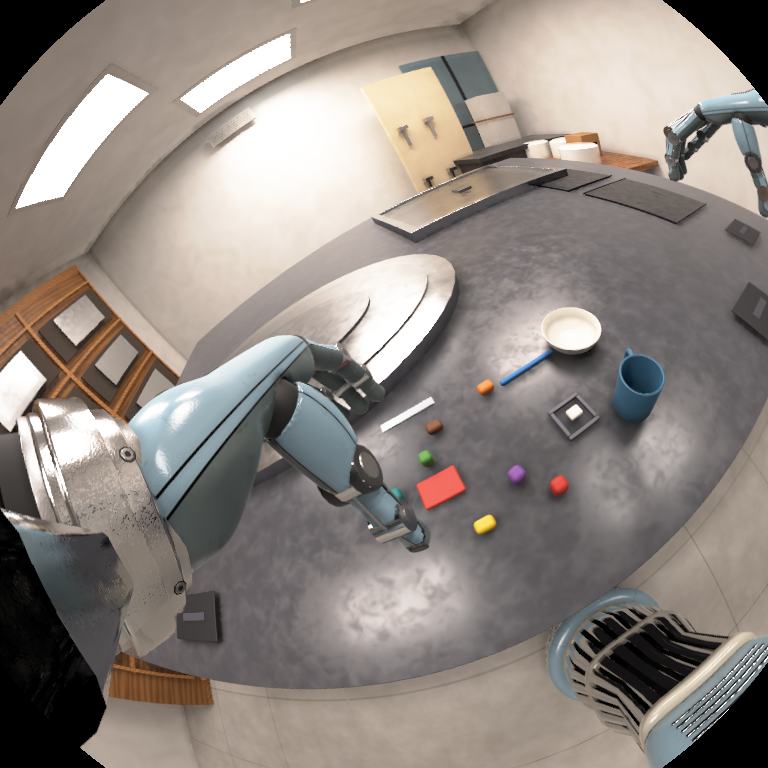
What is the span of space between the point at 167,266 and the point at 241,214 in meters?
1.23

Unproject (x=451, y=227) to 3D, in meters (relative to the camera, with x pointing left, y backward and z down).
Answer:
(-0.324, -1.206, -0.751)

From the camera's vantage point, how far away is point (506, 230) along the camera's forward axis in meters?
0.96

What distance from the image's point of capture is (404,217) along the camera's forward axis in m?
1.52

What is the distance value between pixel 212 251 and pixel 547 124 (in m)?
4.58

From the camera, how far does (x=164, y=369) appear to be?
2493 millimetres

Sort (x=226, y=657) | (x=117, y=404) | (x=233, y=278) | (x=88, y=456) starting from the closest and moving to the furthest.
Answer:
(x=88, y=456)
(x=226, y=657)
(x=117, y=404)
(x=233, y=278)

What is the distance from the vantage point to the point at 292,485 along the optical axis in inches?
25.03

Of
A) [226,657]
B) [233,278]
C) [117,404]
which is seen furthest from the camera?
[233,278]

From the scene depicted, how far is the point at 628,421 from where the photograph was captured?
0.37m

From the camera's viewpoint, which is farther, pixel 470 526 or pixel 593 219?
pixel 593 219

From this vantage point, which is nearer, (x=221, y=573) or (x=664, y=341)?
(x=664, y=341)

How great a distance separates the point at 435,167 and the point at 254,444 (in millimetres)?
3471

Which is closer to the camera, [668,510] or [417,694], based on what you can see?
[668,510]

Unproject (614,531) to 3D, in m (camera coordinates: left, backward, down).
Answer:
(-0.338, -0.282, 0.216)

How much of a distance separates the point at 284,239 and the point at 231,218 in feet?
2.48

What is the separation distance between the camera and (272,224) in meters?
2.96

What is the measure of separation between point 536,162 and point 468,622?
2669mm

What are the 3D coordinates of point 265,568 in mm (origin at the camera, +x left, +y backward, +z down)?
(265, -508, 412)

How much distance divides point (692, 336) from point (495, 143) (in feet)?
11.91

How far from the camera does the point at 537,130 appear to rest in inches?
90.91

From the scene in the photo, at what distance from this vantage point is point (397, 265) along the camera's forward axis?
3.356ft

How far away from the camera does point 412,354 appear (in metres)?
0.68
